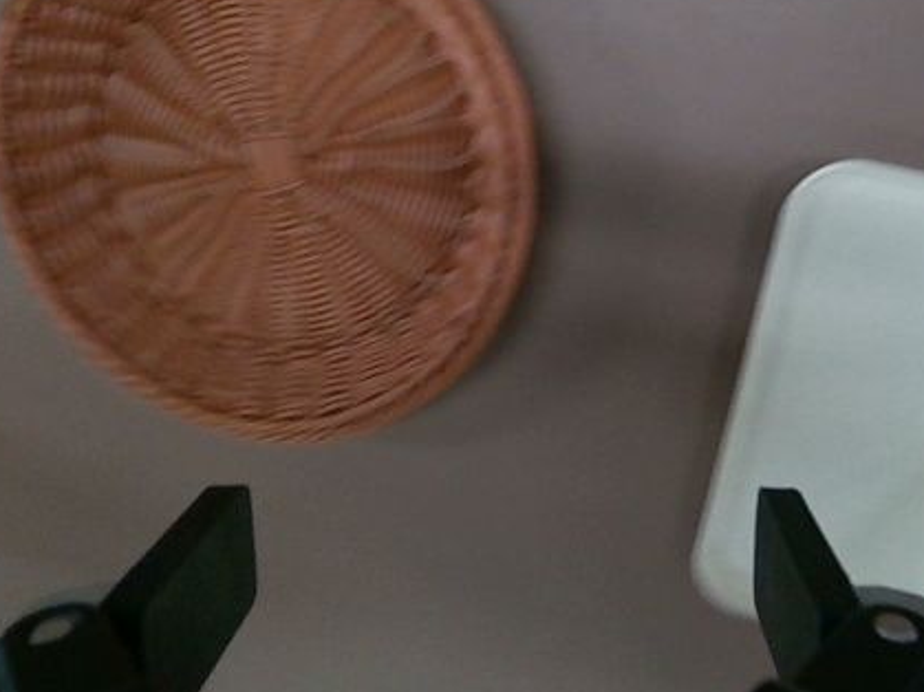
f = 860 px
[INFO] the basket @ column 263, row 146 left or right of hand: left
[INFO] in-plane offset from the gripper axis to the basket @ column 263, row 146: 6.2 inches to the left / 1.7 inches up
